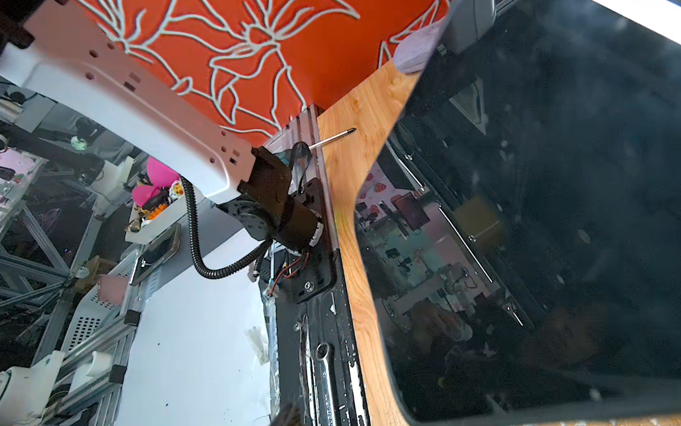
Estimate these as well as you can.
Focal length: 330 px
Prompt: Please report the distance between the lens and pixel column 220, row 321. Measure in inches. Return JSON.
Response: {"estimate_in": 21.8}

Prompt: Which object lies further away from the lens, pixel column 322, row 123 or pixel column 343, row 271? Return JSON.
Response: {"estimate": "pixel column 322, row 123"}

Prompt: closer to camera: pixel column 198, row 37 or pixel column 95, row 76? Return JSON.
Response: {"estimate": "pixel column 95, row 76"}

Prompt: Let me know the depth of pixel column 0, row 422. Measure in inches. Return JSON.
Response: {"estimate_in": 29.0}

